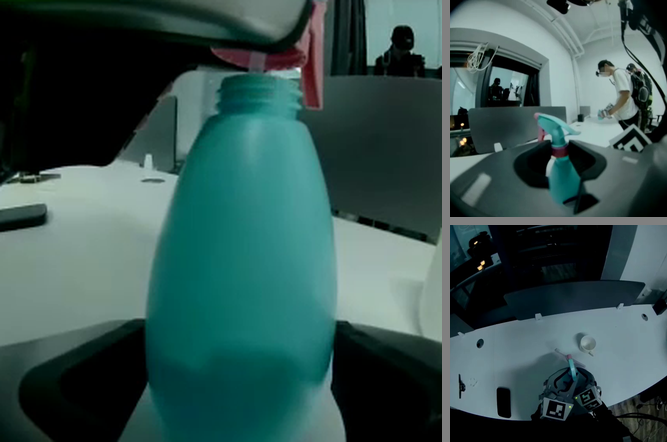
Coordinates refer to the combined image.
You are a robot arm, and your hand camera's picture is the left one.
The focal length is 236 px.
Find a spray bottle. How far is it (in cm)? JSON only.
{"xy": [240, 276], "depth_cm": 6.0}
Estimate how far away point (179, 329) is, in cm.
6.2
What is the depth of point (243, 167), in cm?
6.3
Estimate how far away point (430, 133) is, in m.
0.282
